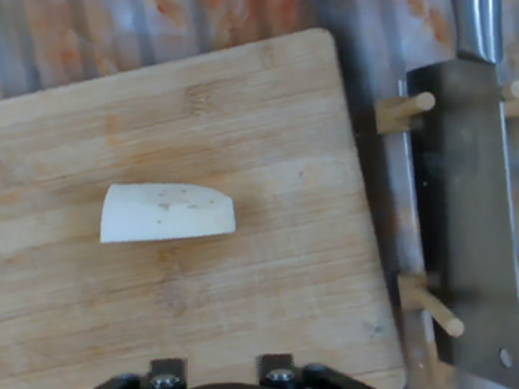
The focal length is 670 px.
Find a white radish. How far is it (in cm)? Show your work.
Location: (153, 212)
Endpoints: (102, 212), (232, 212)
Size in the image = 232 - 102 = 130 px
Real size ≈ 7.9 cm
Depth = focal length × real size / size in the image = 670 × 7.9 / 130 = 40.7 cm
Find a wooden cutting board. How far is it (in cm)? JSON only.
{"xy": [31, 309], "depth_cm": 44.4}
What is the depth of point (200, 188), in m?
0.421
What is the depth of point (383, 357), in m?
0.423
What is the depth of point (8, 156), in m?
0.443
